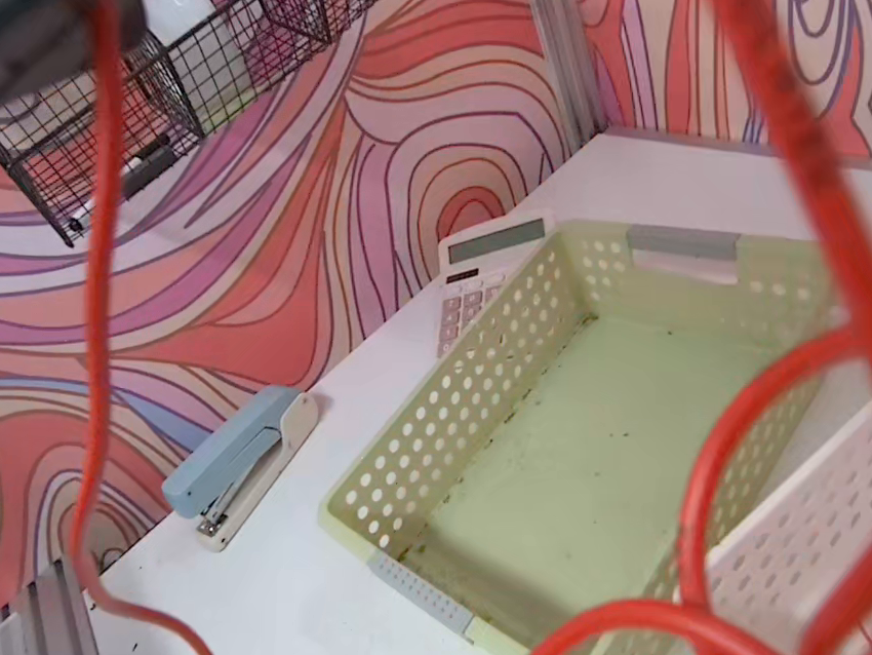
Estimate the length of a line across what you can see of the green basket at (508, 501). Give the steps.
Actual size ≈ 29.7 cm
Opposite edges: (440, 621), (743, 236)
Size in the image = √((743 − 440)² + (621 − 236)²) = 490 px
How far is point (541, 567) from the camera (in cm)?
44.1
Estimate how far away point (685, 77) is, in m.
0.699
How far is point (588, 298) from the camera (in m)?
0.571
